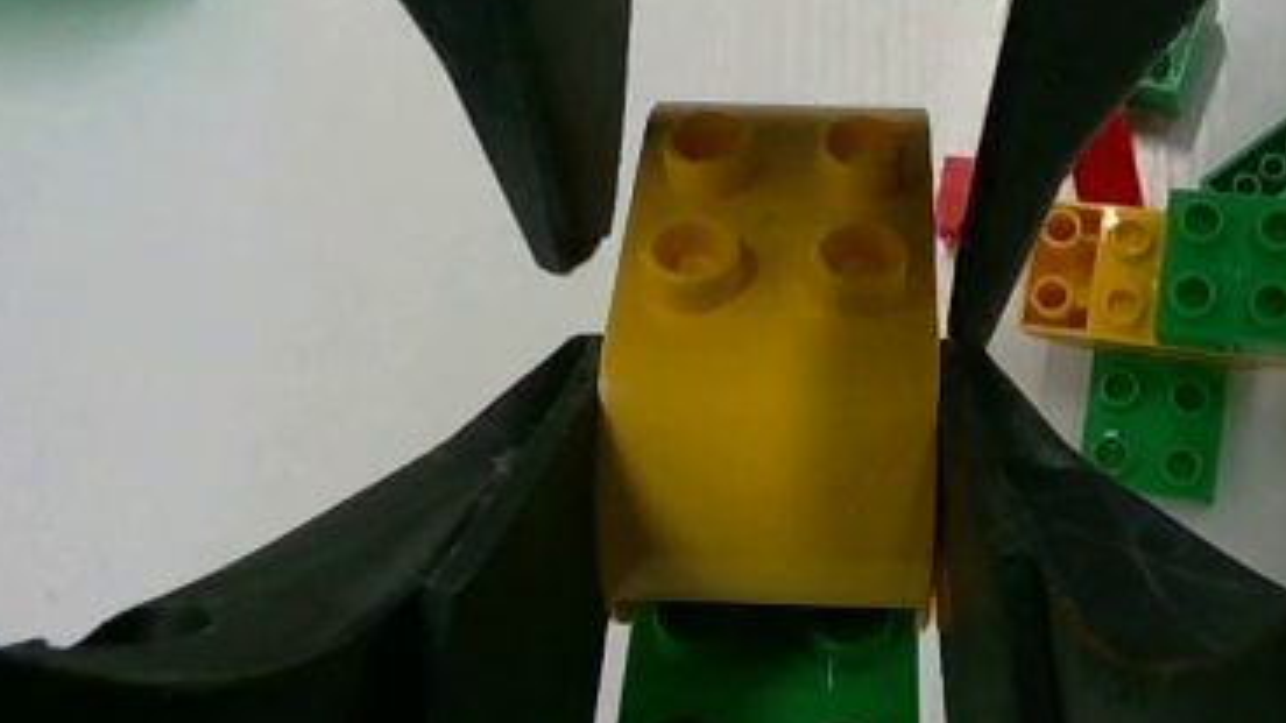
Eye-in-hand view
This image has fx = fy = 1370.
If the image were flipped vertically, which would be further left, the yellow brick at (770,337) or the green brick at (1151,406)?

the yellow brick

If the green brick at (1151,406) had to be moved to sit on the centre marker, should it go left or right?

left

